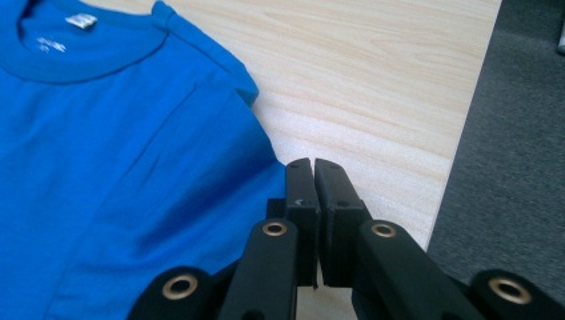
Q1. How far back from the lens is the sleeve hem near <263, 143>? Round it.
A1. 4 in

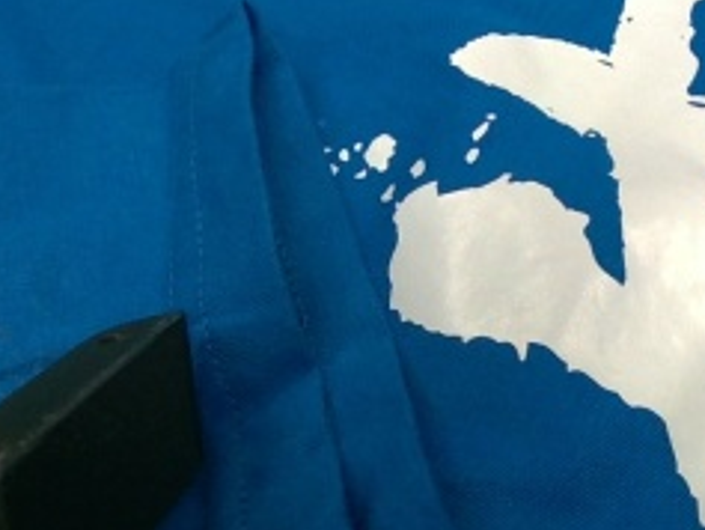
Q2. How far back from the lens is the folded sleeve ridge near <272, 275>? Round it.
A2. 4 in

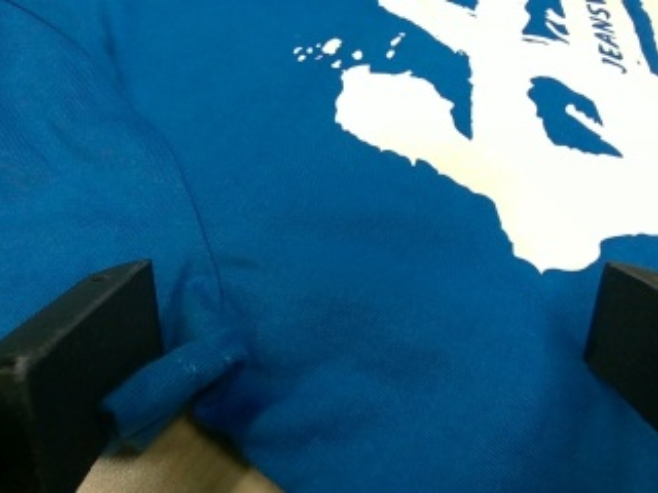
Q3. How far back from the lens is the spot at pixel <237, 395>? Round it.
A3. 3 in

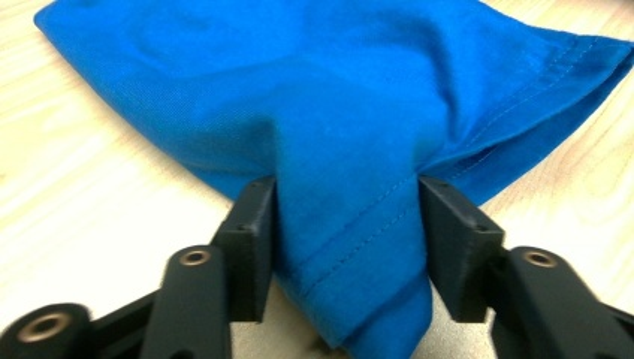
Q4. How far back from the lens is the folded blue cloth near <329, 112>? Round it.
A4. 4 in

